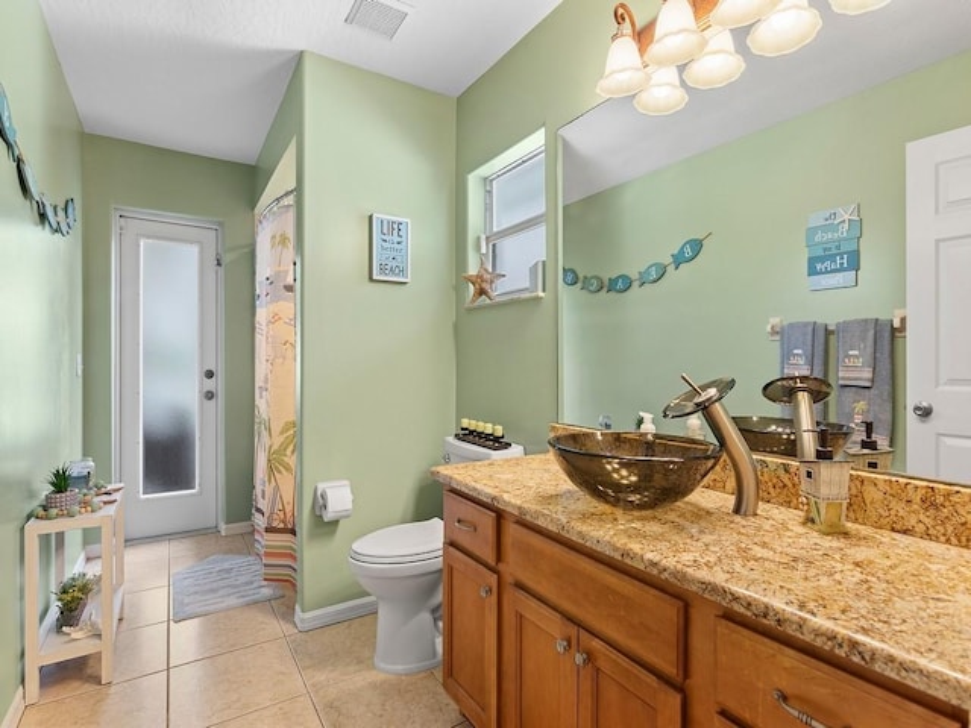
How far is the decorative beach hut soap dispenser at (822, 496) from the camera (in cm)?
97.9
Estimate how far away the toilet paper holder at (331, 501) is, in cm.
226.0
